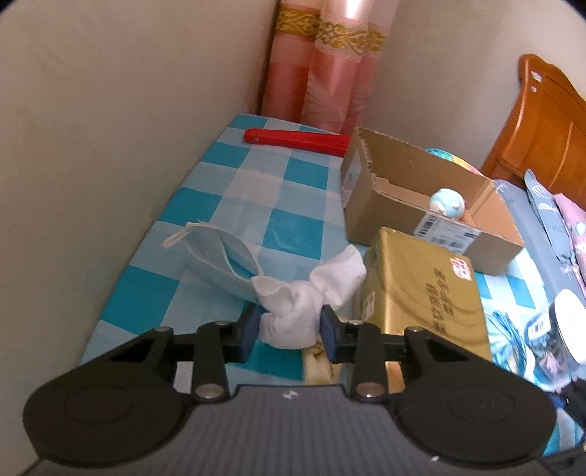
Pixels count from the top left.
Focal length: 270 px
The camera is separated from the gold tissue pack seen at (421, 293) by 16.2 centimetres.
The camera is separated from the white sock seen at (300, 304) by 13.3 centimetres.
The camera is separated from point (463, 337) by 14.3 centimetres.
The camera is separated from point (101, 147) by 13.3 centimetres.
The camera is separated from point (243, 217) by 26.3 centimetres.
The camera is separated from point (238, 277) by 17.3 centimetres.
